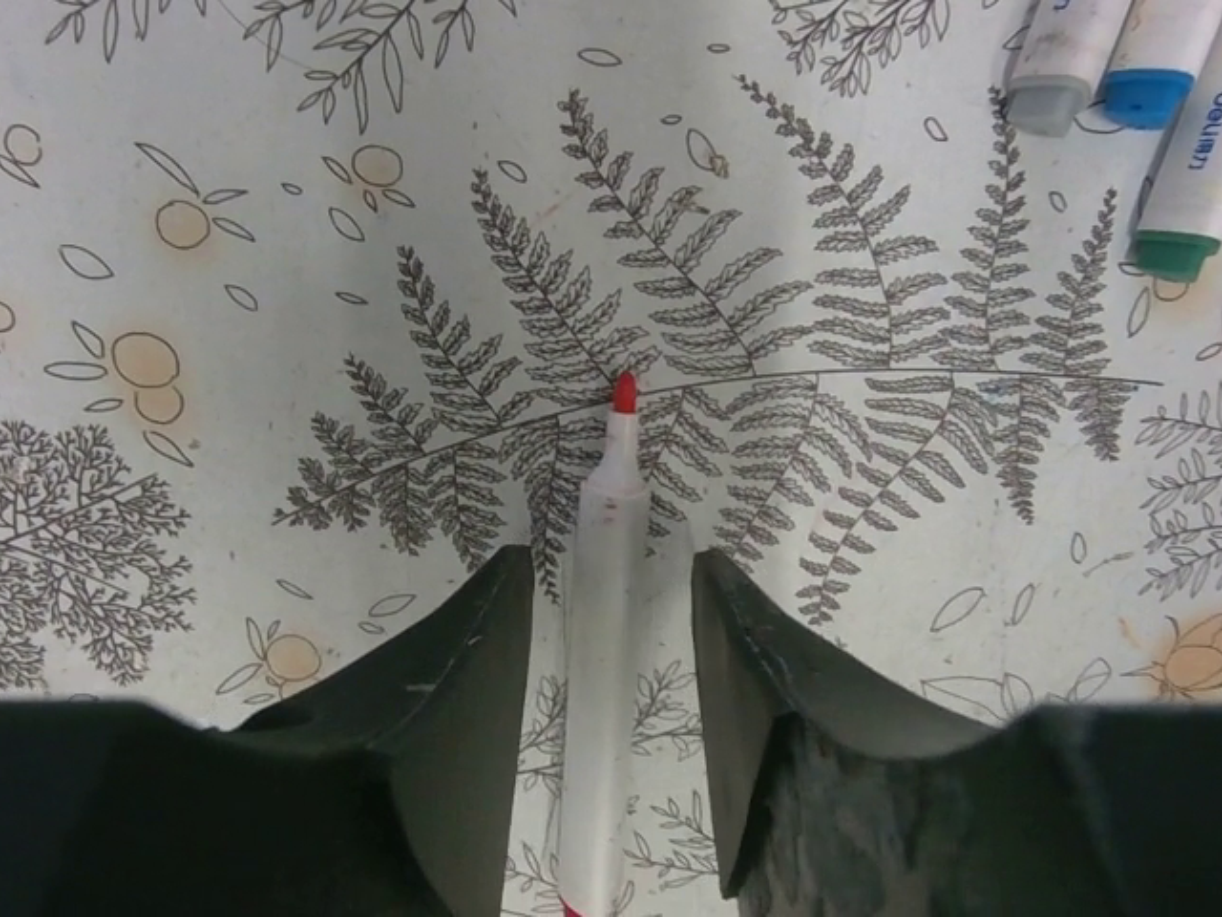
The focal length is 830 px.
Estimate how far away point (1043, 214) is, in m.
0.14
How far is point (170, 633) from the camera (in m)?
0.15
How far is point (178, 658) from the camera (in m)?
0.15
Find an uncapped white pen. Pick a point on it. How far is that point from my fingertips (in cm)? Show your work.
Where the fingertips would meet: at (612, 570), depth ≈ 14.9 cm
Uncapped white pen: at (604, 574), depth ≈ 15.2 cm
Forward = object depth - fingertip depth = 15.2 - 14.9 = 0.3 cm
Right of the fingertips ≈ -0.2 cm
Down from the fingertips ≈ 0.1 cm
Straight-line distance = √(forward² + right² + down²) = √(0.3² + (-0.2)² + 0.1²) = 0.4 cm
